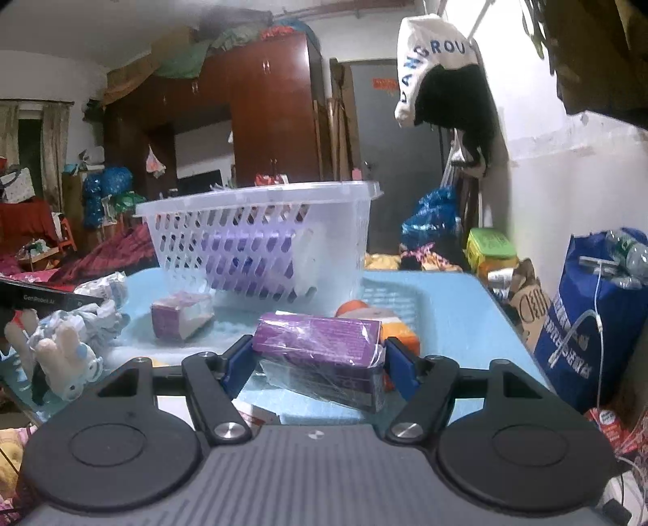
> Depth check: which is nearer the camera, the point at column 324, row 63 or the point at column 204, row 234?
point at column 204, row 234
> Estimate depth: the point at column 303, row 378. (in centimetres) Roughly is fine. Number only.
13
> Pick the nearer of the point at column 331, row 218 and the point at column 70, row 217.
point at column 331, row 218
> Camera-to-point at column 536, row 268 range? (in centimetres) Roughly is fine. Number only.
83
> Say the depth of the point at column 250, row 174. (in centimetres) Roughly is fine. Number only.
251
